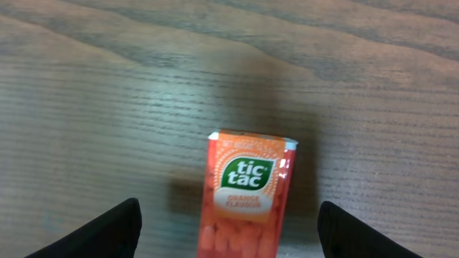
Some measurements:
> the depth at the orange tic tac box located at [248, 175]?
3.9 inches
